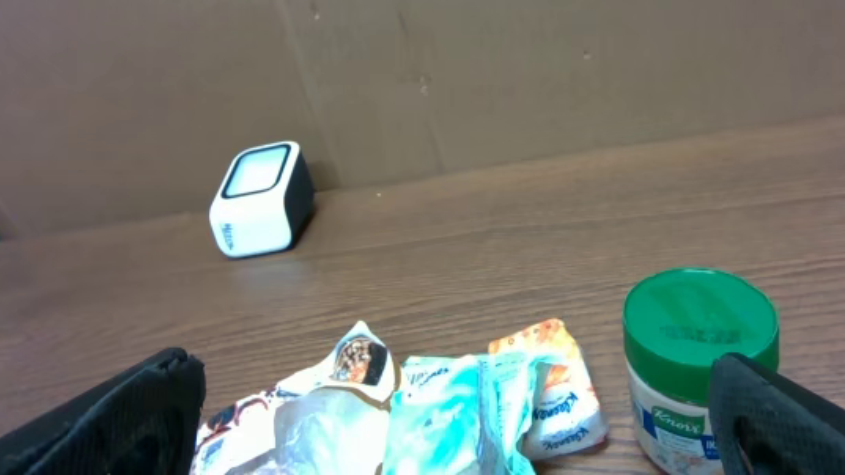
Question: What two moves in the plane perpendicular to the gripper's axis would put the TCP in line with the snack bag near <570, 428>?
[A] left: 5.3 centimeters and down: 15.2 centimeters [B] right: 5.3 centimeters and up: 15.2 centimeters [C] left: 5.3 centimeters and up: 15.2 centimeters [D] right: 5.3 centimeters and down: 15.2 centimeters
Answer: D

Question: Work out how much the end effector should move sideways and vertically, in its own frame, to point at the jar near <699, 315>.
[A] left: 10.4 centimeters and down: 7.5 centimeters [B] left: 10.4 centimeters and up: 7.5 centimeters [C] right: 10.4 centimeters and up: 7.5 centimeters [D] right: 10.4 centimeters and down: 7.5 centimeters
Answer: D

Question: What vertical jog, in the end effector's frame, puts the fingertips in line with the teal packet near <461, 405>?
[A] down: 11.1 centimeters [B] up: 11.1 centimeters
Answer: A

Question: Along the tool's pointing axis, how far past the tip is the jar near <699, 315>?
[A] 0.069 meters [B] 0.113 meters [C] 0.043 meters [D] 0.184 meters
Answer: B

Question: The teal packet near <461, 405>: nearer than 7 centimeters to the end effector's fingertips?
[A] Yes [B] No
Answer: B

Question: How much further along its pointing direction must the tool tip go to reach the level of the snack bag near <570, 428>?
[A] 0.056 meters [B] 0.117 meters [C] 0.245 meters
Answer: B

